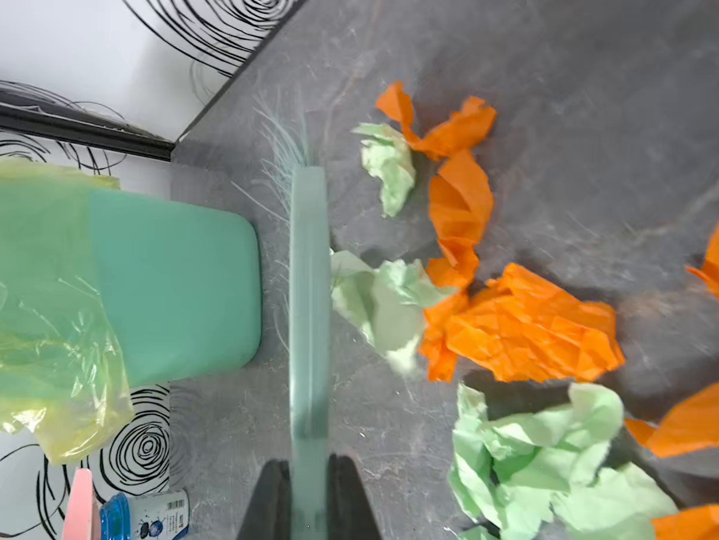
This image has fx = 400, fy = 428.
Input: Which one is closer up, the spot at [274, 503] or the spot at [216, 497]?
Output: The spot at [274, 503].
Input: What's the distance from my viewpoint to the spot at [240, 463] (millimeters)?
Output: 487 mm.
Input: Between the spot at [240, 463] and the spot at [274, 503], what's the distance (millimeters)?
Output: 469 mm.
Input: Is the spot at [567, 462] at a shallower depth than the spot at [216, 205]?
Output: Yes.
Input: What's the camera's distance to the spot at [698, 234] (millimeters)?
Output: 198 mm.
Input: Is the spot at [704, 413] more than 70 mm from where the picture was taken?
Output: Yes.
